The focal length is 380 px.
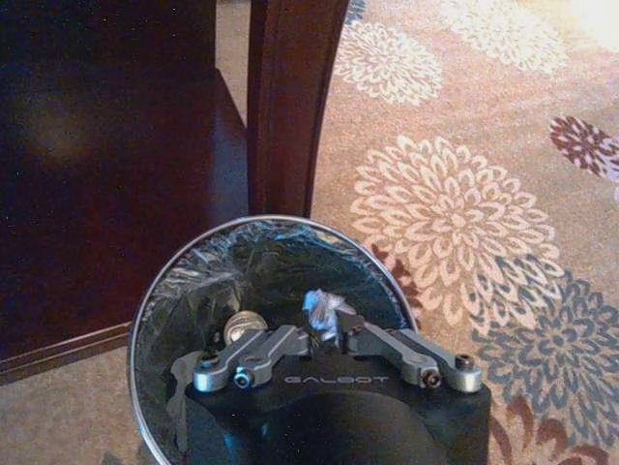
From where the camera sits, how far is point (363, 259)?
35.3 cm

